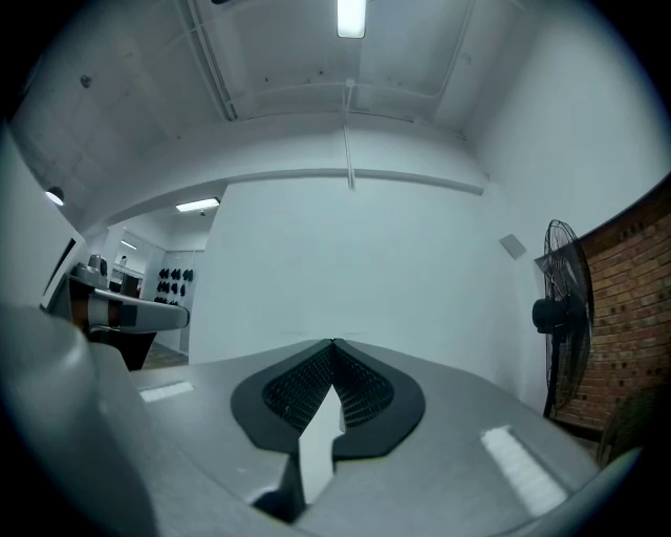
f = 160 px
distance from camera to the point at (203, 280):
82.5 centimetres
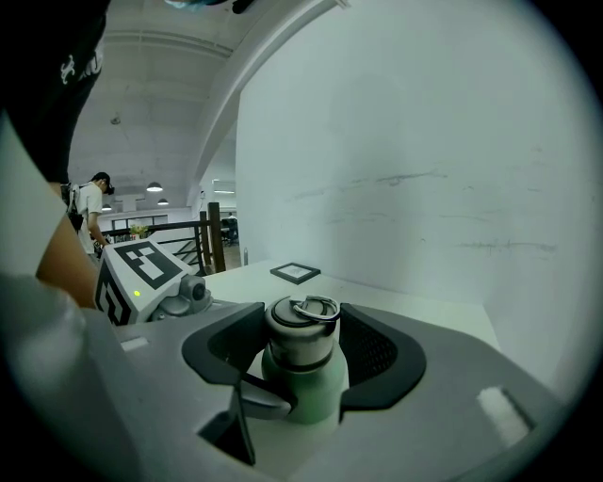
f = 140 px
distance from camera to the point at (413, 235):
27.8 centimetres
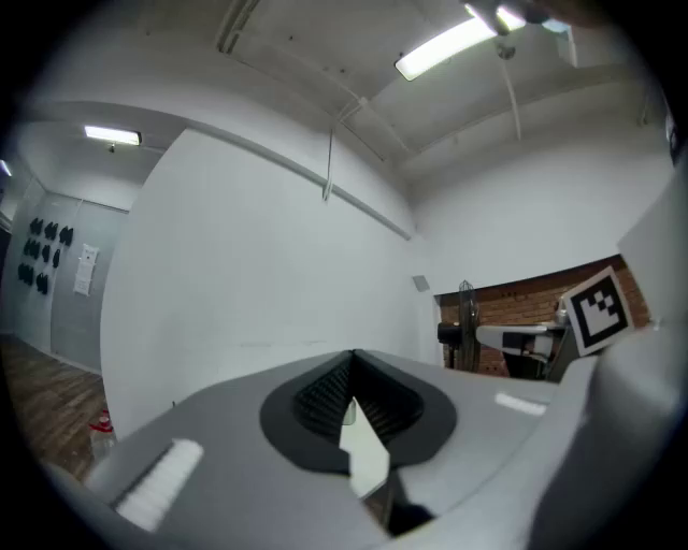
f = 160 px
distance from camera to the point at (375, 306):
122.5 centimetres
